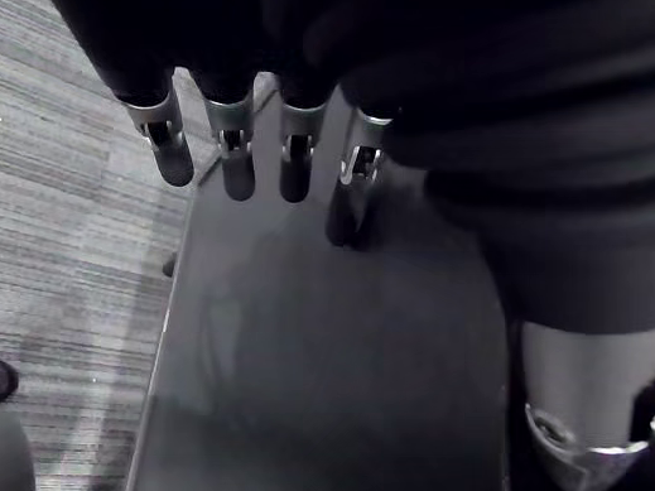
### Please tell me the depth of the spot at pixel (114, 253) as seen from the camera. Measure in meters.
about 0.557 meters

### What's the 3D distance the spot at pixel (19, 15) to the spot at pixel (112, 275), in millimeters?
about 396 millimeters

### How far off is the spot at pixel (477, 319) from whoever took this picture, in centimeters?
about 10.1 centimeters

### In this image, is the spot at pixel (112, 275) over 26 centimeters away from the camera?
yes

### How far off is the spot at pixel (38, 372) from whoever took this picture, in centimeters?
about 49.6 centimeters

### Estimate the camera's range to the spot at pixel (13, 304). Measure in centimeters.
about 48.9 centimeters

